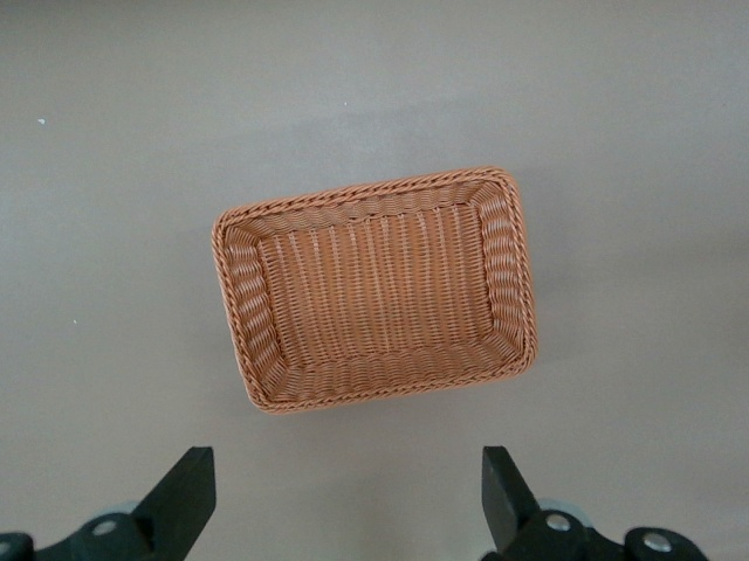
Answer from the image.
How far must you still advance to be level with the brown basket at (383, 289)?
about 15.9 in
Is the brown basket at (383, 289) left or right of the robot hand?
right
